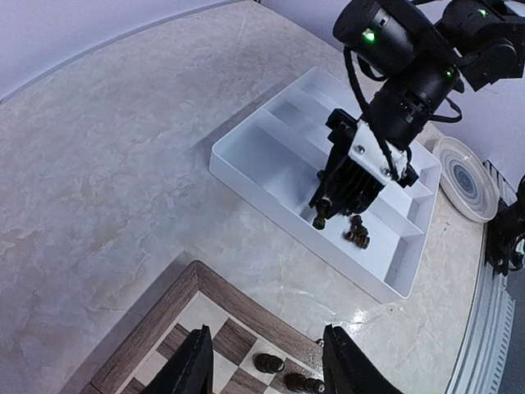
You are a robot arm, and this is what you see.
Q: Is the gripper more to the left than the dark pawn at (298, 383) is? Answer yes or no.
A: Yes.
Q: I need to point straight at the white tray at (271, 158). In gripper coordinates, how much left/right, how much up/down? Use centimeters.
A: 1.0 right / 2.5 down
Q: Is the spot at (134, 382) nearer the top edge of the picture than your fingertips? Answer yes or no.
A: No.
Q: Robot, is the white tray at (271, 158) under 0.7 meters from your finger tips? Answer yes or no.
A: Yes.
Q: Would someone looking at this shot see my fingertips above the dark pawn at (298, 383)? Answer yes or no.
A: Yes.
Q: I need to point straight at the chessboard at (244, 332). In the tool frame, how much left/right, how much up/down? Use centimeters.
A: 1.6 left / 11.2 down
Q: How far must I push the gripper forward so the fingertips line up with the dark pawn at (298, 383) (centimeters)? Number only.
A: 5.0
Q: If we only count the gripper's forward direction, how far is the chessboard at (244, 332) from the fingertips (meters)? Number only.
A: 0.090
